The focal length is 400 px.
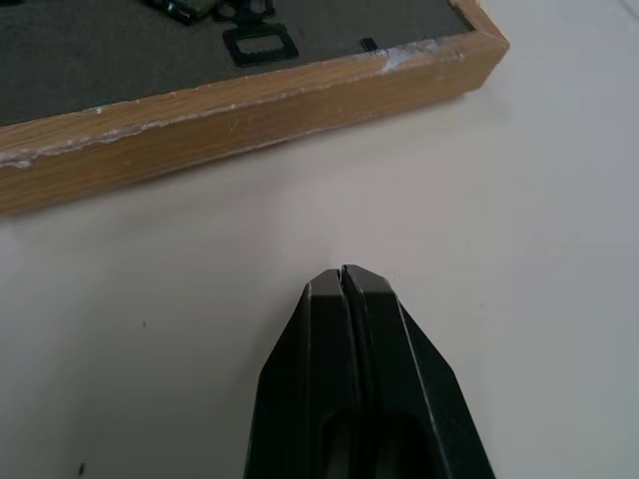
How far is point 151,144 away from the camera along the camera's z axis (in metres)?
0.10

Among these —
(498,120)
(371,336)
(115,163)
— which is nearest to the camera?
(371,336)

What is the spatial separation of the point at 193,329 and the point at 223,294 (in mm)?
11

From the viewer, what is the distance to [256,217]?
11.3 cm

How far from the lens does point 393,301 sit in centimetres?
7.5

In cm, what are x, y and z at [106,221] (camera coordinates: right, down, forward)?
(-5.5, -0.5, 10.4)

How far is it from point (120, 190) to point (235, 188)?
0.03 m

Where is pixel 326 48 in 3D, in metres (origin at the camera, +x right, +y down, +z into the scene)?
(0.004, -0.058, 0.118)

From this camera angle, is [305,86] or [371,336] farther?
[305,86]

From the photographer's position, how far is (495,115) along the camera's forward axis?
153 mm

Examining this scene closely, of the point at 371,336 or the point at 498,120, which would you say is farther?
the point at 498,120

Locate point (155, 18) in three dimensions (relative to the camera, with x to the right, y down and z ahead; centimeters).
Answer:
(-4.5, -6.3, 11.0)

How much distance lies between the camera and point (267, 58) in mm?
112

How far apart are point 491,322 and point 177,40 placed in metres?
0.12

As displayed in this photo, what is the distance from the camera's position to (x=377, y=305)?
72 millimetres

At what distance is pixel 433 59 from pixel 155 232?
0.329 ft

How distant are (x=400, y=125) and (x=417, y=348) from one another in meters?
0.10

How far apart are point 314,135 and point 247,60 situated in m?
0.03

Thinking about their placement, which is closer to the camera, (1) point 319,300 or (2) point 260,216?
(1) point 319,300

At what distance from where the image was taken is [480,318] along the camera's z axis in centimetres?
11.4

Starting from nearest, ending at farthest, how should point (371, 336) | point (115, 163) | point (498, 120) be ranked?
point (371, 336) < point (115, 163) < point (498, 120)

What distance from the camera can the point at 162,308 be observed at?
3.86 inches

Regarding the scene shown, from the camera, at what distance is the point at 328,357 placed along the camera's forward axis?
0.06 m
